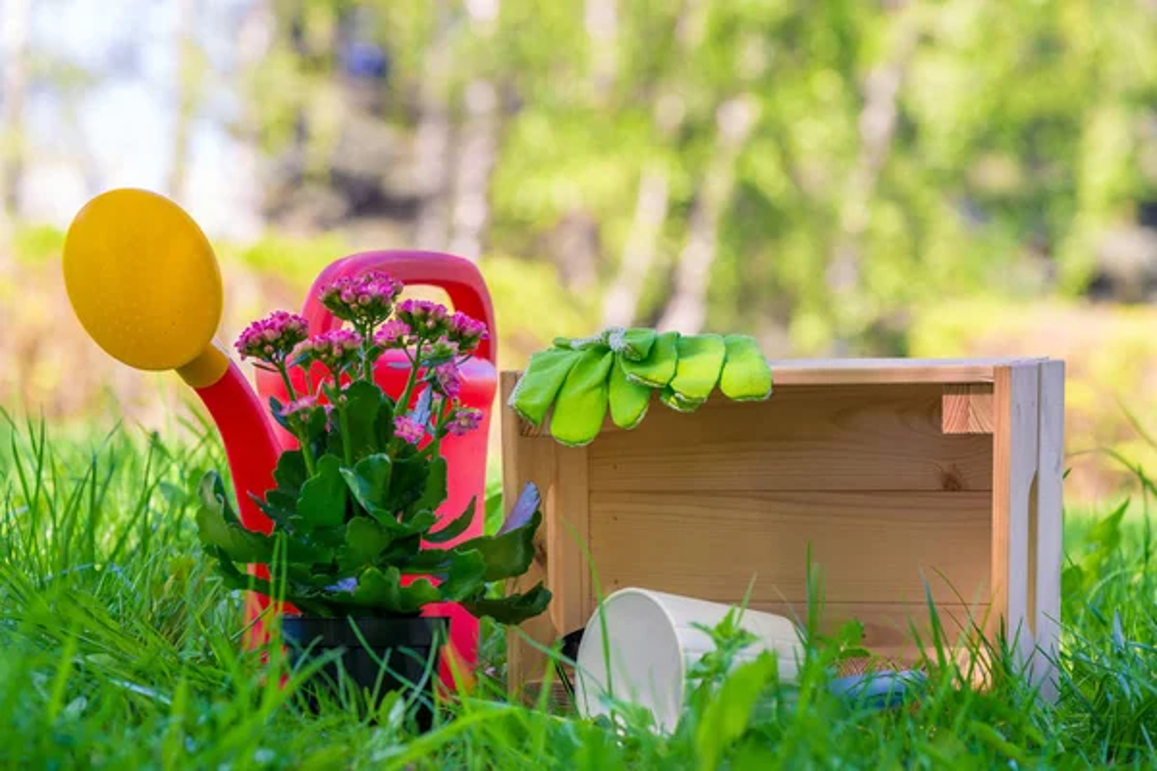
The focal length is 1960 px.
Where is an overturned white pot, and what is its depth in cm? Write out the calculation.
Location: (664, 650)
Endpoints: (577, 664), (795, 629)
Size in the image = √((795 − 577)² + (664 − 629)²) = 221 px
Physical size ≈ 14.8 cm
Distance = focal length × physical size / size in the image = 1960 × 14.8 / 221 = 131.3 cm
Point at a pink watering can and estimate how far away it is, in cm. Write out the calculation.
Location: (180, 320)
Endpoints: (72, 228), (481, 502)
Size in the image = √((481 − 72)² + (502 − 228)²) = 492 px
Physical size ≈ 31.1 cm
Distance = focal length × physical size / size in the image = 1960 × 31.1 / 492 = 123.9 cm
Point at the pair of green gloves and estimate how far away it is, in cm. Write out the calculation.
Location: (633, 378)
Endpoints: (511, 396), (766, 361)
Size in the image = √((766 − 511)² + (396 − 361)²) = 257 px
Physical size ≈ 17.6 cm
Distance = focal length × physical size / size in the image = 1960 × 17.6 / 257 = 134.2 cm
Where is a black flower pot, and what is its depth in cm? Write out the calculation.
Location: (369, 658)
Endpoints: (286, 644), (436, 669)
Size in the image = √((436 − 286)² + (669 − 644)²) = 152 px
Physical size ≈ 9.8 cm
Distance = focal length × physical size / size in the image = 1960 × 9.8 / 152 = 126.4 cm
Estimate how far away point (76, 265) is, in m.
1.235
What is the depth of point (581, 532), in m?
1.532
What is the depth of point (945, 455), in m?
1.516
